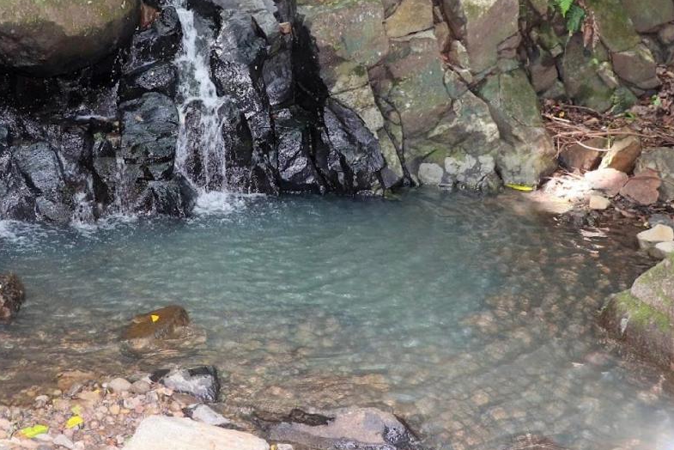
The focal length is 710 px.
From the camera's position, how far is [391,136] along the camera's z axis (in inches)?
391

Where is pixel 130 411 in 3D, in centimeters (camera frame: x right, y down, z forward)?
(-136, 123, 462)

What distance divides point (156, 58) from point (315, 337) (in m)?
4.96

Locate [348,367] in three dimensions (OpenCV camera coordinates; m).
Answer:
(0.08, 1.12, 5.63)

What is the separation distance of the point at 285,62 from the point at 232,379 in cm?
556

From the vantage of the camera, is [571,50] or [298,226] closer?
[298,226]

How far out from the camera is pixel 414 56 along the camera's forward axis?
9895mm

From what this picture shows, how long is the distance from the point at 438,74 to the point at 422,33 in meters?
0.63

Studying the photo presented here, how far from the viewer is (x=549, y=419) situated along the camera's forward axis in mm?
5224

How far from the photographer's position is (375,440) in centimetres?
474

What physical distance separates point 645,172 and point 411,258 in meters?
3.77

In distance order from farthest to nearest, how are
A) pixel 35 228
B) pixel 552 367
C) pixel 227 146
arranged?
pixel 227 146
pixel 35 228
pixel 552 367

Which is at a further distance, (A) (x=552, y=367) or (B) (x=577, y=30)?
(B) (x=577, y=30)

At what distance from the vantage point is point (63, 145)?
27.9 ft

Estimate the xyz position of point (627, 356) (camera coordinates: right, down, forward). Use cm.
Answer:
(233, 106, 601)

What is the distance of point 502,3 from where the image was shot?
1023 cm

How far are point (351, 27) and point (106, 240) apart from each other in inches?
171

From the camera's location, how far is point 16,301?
6.08 metres

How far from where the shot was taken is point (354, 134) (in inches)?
381

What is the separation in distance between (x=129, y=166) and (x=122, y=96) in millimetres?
971

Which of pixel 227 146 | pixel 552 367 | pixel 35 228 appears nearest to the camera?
pixel 552 367

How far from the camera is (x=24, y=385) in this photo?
4.93 m

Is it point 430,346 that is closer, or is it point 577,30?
point 430,346
